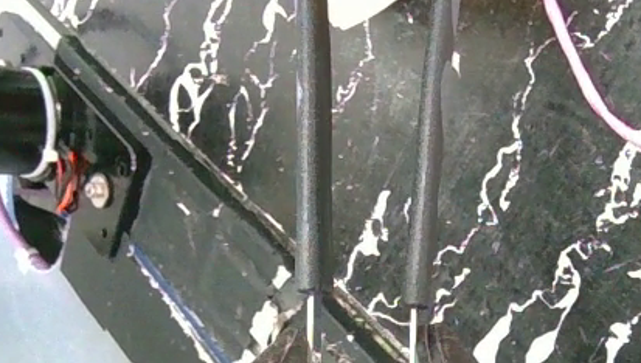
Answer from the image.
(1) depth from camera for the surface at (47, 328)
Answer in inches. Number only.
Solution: 18
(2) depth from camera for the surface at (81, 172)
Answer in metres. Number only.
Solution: 0.41
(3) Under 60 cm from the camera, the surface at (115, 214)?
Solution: yes
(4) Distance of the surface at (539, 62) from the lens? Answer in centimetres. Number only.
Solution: 20
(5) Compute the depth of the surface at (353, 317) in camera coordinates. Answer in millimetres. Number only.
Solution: 261
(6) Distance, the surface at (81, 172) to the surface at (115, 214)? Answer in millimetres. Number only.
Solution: 47
